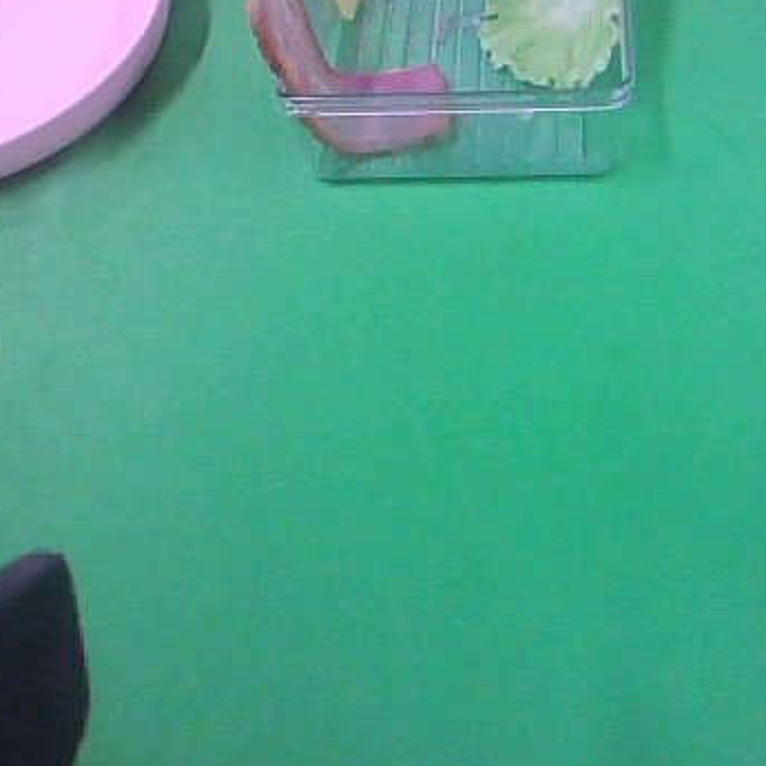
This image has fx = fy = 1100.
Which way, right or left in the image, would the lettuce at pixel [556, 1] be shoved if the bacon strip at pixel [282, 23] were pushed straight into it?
Right.
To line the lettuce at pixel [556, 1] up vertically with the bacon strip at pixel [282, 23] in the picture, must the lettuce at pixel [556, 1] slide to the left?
Yes.
